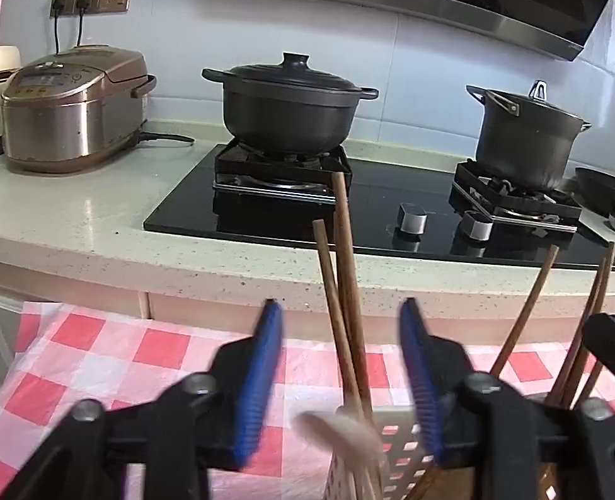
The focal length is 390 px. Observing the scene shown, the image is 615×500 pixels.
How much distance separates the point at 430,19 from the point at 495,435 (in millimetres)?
972

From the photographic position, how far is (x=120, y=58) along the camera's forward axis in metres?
0.621

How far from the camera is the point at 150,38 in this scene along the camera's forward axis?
0.811 m

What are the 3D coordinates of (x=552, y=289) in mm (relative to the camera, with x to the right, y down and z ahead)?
(319, 58, 436)

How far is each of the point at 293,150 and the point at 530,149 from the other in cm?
41.7

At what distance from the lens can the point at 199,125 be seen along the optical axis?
0.908 metres

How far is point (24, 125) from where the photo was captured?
51.9cm

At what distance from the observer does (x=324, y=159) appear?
2.008 ft

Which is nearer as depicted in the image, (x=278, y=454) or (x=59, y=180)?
(x=278, y=454)

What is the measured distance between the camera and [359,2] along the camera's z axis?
2.377ft

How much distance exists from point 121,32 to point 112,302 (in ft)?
2.436

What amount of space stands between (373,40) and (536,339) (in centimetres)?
74.4

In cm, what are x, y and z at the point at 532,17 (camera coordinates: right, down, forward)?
(51.5, -53.2, 67.2)

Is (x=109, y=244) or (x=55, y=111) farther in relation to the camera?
(x=55, y=111)

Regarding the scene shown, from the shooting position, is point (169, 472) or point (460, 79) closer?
point (169, 472)

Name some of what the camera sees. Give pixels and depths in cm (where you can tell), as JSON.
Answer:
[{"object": "steel rice cooker", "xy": [72, 109], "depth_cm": 53.8}, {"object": "black casserole", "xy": [290, 103], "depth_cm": 53.8}, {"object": "countertop", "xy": [28, 210], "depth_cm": 45.7}, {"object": "cream spoon", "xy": [343, 437]}, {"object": "red-and-white checked tablecloth", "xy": [91, 368], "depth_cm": 36.6}, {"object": "stockpot", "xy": [529, 134], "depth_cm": 58.1}]

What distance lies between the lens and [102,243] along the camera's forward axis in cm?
41.6

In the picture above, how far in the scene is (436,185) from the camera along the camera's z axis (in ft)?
2.541
